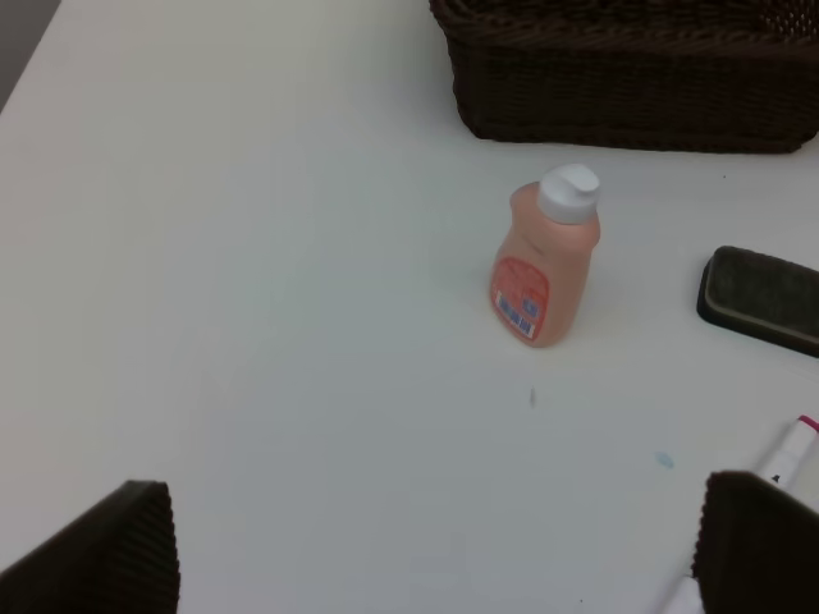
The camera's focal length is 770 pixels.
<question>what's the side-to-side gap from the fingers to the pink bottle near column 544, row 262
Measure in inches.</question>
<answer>Right by 2.3 inches.</answer>
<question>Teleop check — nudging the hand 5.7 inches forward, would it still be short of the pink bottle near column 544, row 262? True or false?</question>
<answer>True.</answer>
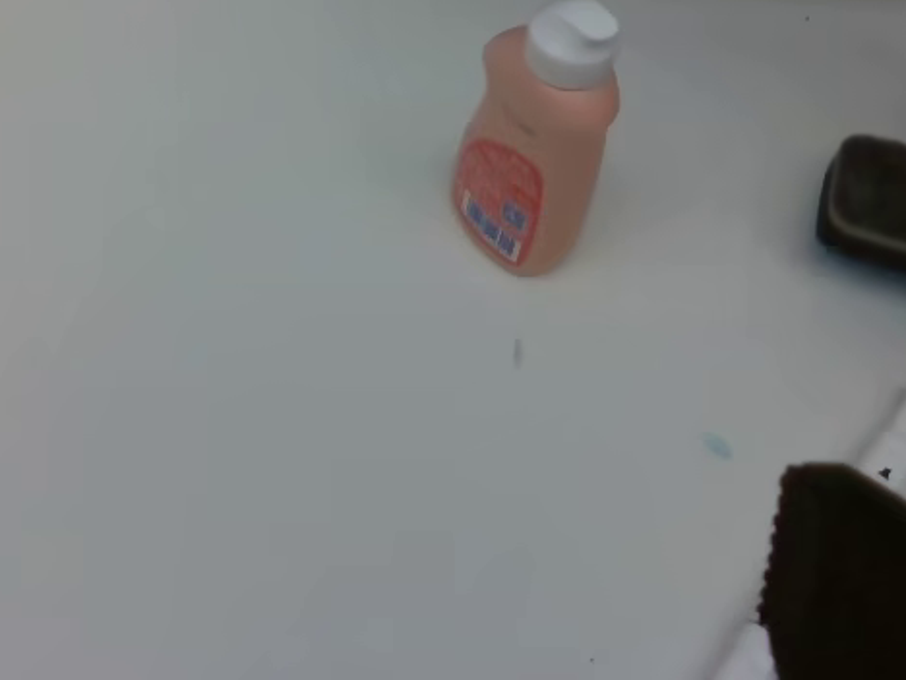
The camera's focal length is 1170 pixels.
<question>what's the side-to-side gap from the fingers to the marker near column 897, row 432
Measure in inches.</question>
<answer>Right by 7.2 inches.</answer>
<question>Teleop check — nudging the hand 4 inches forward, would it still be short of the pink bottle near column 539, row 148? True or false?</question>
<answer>True.</answer>
